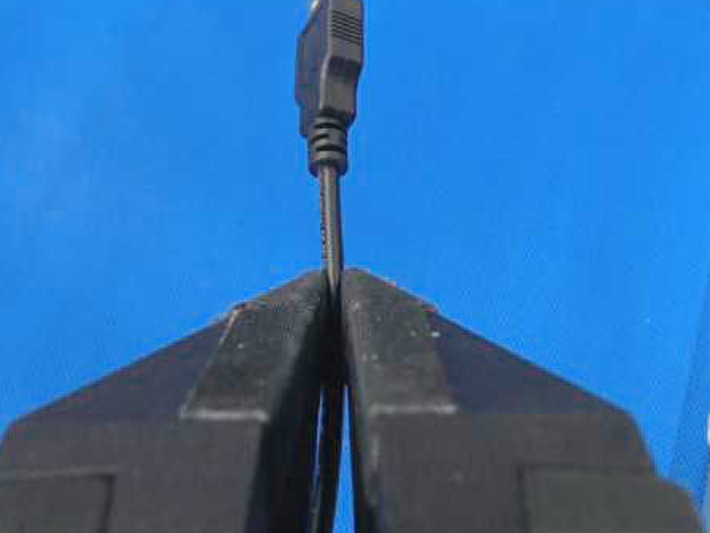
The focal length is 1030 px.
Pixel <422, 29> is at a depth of 334 millimeters.
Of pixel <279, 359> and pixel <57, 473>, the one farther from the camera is pixel <279, 359>.
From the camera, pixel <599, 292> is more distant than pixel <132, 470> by 218 millimeters.
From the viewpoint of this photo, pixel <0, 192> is 297 millimeters away.
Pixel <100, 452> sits 76 millimeters from the camera.
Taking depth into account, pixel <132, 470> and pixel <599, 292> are 234 millimeters apart.
